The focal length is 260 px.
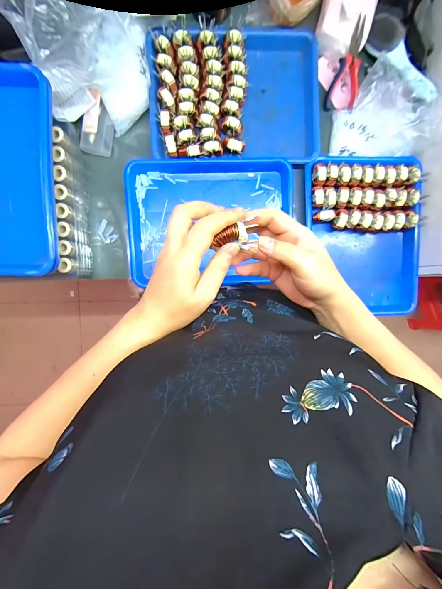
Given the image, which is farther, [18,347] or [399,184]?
[18,347]

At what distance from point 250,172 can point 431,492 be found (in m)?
0.53

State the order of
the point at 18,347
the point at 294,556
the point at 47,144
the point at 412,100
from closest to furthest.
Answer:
1. the point at 294,556
2. the point at 47,144
3. the point at 412,100
4. the point at 18,347

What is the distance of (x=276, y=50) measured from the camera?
0.51 metres

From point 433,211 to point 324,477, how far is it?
1.950ft

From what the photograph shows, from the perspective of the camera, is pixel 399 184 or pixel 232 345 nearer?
pixel 232 345

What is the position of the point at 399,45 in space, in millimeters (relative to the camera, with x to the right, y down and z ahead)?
(340, -474, 493)

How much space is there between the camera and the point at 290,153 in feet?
1.76

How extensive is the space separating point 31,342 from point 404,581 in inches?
62.82

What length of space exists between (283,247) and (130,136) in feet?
1.45

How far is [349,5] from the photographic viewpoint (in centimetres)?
46.4

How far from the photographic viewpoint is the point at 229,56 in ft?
1.59

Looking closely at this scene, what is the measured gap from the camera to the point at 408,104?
47.1cm

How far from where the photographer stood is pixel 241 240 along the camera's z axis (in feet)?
0.87

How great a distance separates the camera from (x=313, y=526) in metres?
0.12

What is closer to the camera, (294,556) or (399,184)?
(294,556)

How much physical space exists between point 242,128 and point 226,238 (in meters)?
0.37

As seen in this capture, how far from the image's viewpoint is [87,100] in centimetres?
47.1

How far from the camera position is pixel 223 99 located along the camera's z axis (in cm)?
49.0

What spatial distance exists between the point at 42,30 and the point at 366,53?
57.0 cm

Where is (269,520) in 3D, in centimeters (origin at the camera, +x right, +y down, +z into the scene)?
(2.3, 10.8, 12.3)

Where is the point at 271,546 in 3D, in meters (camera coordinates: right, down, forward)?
(0.022, 0.111, 0.114)

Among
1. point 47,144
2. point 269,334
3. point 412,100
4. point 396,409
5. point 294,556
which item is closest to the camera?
point 294,556
